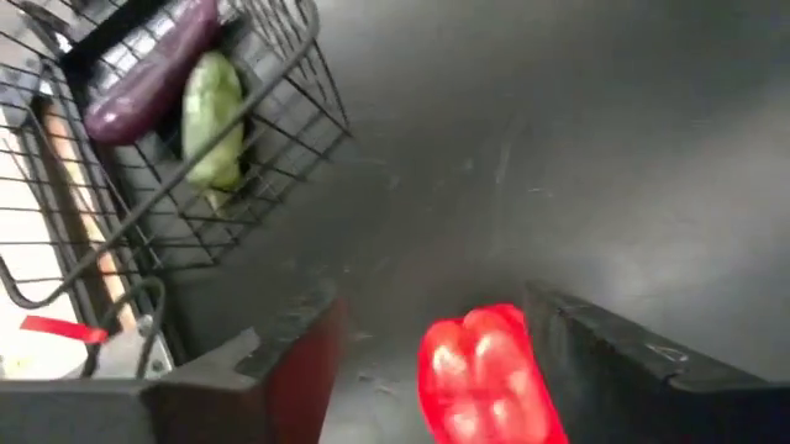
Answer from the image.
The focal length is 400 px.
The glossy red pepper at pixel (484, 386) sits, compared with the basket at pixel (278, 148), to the right in the photo.
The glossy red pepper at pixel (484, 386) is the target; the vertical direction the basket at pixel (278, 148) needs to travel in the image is down.
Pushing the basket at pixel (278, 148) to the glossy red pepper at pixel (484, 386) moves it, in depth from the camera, closer
